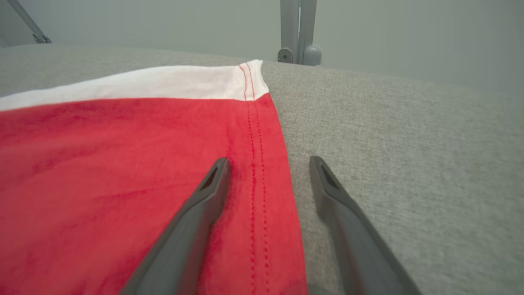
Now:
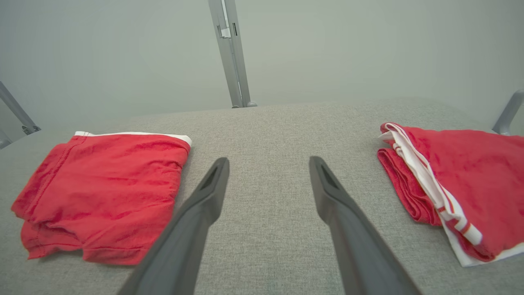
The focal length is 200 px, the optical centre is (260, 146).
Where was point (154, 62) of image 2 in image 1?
out of view
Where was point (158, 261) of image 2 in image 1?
on the gripper
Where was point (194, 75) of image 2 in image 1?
out of view
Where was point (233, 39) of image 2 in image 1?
out of view
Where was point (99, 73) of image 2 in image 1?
out of view
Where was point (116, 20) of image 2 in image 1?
out of view
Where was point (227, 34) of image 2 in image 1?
out of view
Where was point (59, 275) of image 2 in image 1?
out of view
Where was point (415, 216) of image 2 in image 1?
out of view
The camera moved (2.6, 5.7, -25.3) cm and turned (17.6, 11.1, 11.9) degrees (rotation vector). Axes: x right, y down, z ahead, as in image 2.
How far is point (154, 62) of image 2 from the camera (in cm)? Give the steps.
Same point in image 1: out of view, so can't triangulate
Estimated depth ≈ 64.5 cm
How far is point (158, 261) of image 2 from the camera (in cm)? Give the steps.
Same point in image 1: it moves with the camera, so can't triangulate
Estimated depth ≈ 5.8 cm
